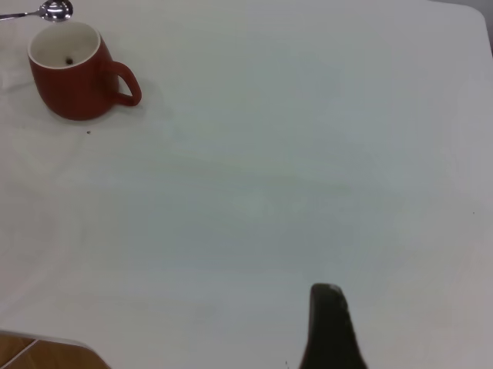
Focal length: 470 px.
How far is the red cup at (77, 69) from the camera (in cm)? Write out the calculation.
Real span ≈ 8.8 cm
Endpoints: (35, 82), (111, 59)
Span in the image = √((111 − 35)² + (82 − 59)²) = 79 px
Distance = focal length × real span ÷ span in the image = 470 × 8.8 ÷ 79 = 52.4 cm
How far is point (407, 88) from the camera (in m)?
0.624
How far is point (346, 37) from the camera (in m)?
0.672
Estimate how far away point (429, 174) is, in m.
0.554
